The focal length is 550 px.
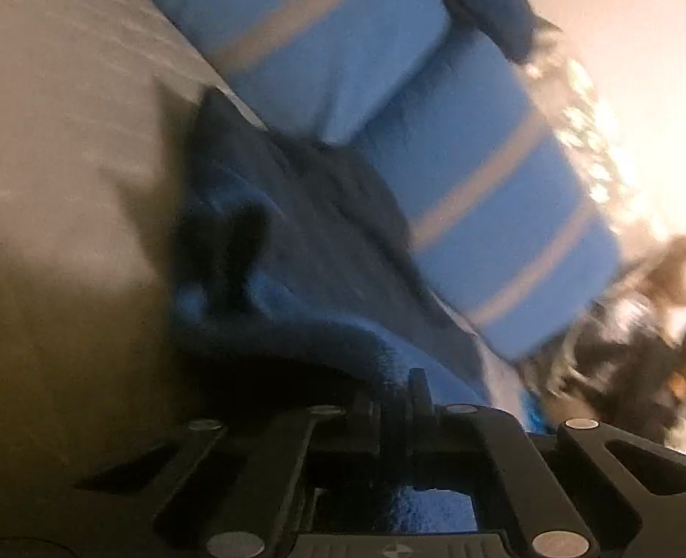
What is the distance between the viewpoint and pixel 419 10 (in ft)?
2.135

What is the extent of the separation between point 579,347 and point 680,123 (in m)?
0.588

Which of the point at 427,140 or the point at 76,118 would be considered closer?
the point at 76,118

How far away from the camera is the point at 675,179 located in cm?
112.9

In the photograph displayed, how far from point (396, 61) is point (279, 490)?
679 mm

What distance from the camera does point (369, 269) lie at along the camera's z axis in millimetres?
632

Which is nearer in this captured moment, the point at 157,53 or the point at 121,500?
the point at 121,500

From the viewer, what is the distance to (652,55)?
96.4cm

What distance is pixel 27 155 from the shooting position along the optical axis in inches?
11.68

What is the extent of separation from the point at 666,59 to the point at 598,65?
17.4 centimetres

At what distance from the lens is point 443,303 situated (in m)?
0.877

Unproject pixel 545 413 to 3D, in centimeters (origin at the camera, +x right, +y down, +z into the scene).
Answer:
(37.7, 25.6, 95.7)

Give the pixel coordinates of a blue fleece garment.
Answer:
(327, 334)

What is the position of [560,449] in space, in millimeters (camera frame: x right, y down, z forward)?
(38, 31, 89)

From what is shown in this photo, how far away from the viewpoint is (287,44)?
23.56 inches

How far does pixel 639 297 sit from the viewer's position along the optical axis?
1022 millimetres

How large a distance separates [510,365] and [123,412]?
2.820 feet

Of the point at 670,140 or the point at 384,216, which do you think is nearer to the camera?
the point at 384,216
